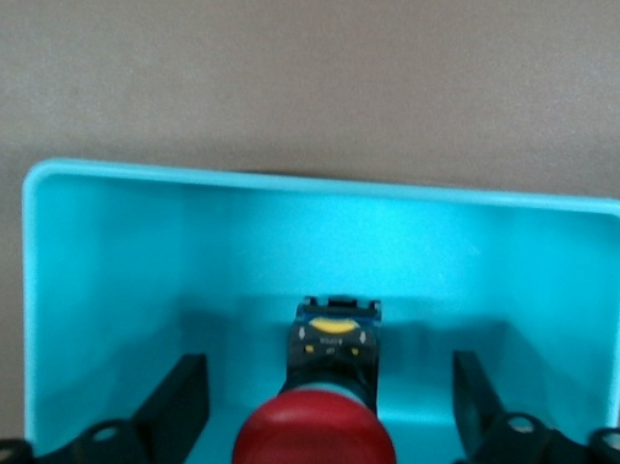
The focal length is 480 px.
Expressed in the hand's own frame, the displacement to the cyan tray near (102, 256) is 6.3 cm to the left, 4.5 cm up and 2.6 cm back.
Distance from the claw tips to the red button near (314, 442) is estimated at 6.0 cm.
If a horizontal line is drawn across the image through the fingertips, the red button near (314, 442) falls below it.
